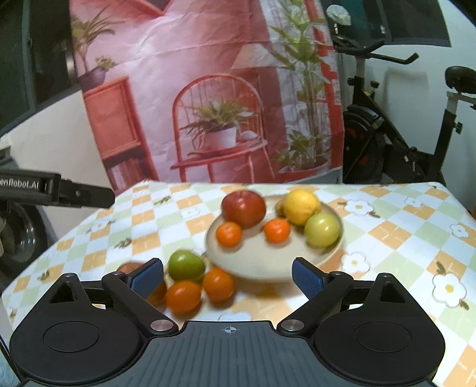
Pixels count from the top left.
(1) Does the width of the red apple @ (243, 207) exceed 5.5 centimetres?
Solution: yes
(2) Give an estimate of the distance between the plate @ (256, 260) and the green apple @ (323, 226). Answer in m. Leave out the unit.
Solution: 0.097
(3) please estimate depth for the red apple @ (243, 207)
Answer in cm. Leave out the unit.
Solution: 32.2
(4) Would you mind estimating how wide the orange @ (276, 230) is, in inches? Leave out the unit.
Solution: 1.4
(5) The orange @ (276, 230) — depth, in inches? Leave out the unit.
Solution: 11.8
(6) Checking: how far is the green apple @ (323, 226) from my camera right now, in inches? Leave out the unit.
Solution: 10.4
